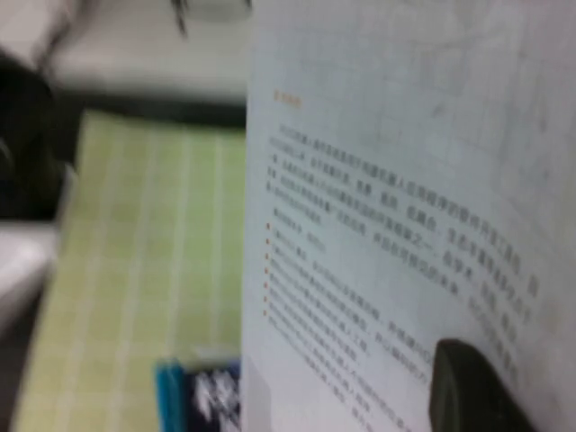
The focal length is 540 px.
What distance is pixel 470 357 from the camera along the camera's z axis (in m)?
0.099

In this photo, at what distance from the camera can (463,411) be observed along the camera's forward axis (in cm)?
8.1

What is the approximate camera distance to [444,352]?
0.106 meters

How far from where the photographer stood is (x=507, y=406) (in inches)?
3.27
